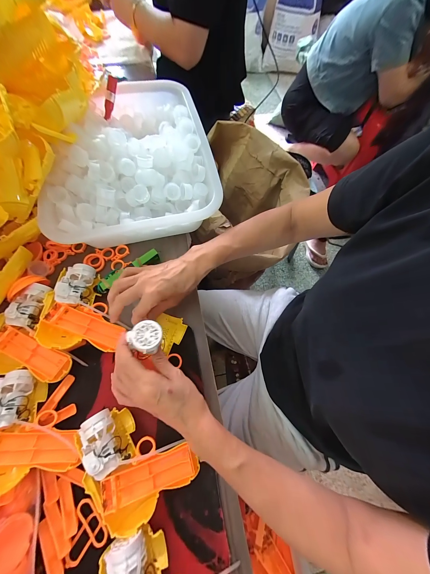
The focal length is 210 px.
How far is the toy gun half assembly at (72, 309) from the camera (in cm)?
33.9
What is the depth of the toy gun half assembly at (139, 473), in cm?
27.7
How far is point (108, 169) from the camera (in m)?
0.376
